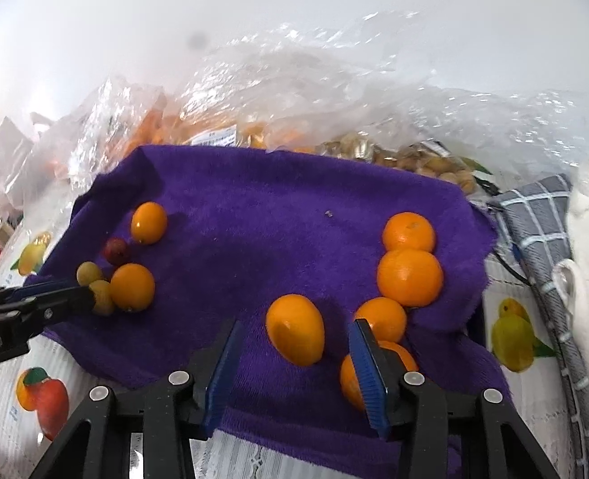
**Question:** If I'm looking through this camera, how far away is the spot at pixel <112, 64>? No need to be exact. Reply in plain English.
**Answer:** The spot at pixel <112, 64> appears at a camera distance of 12 in.

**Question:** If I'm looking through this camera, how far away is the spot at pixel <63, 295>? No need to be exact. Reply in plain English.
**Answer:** The spot at pixel <63, 295> appears at a camera distance of 5 in.

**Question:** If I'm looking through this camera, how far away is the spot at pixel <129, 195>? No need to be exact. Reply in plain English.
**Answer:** The spot at pixel <129, 195> appears at a camera distance of 10 in.

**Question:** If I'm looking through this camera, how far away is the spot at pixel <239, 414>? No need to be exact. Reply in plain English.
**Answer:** The spot at pixel <239, 414> appears at a camera distance of 4 in.

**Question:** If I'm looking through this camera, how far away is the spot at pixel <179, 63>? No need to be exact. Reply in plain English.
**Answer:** The spot at pixel <179, 63> appears at a camera distance of 11 in.

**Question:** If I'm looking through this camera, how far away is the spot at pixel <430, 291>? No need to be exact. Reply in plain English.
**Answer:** The spot at pixel <430, 291> appears at a camera distance of 6 in.

